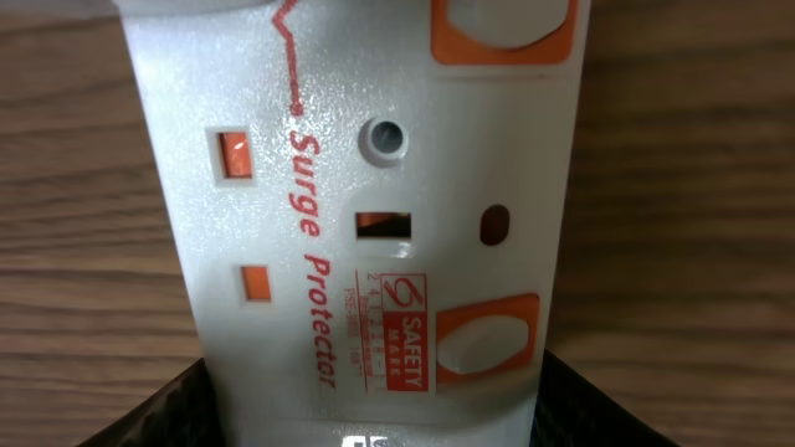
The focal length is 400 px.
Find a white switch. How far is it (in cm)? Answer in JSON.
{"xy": [506, 24], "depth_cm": 5.0}
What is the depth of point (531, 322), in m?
0.066
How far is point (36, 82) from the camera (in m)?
0.083
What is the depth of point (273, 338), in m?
0.068
